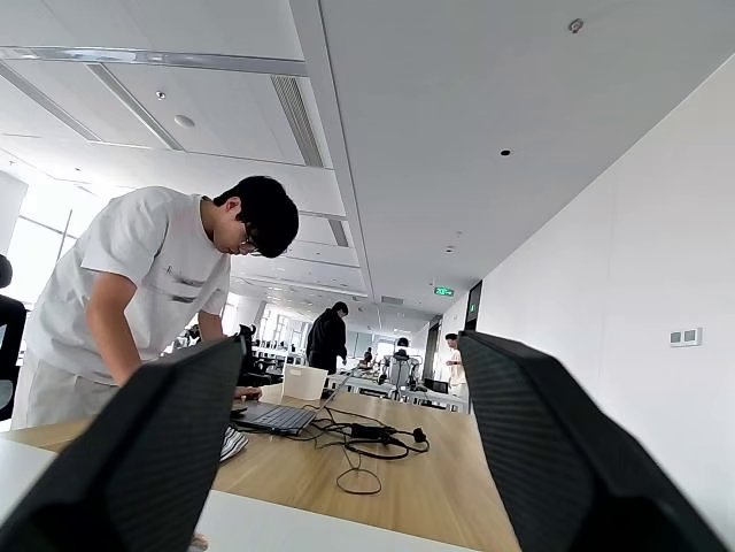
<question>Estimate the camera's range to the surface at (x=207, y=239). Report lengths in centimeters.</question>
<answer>The depth is 91.8 cm.</answer>
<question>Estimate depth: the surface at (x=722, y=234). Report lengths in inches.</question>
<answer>It's 45.5 in away.</answer>
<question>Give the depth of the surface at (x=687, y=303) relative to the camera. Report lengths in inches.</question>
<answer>The surface at (x=687, y=303) sits about 49.1 in away.</answer>
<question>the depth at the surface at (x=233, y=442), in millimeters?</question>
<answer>Maybe 671 mm.</answer>
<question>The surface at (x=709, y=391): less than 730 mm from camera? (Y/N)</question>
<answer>N.</answer>
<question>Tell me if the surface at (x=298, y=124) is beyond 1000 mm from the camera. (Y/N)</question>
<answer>Y.</answer>
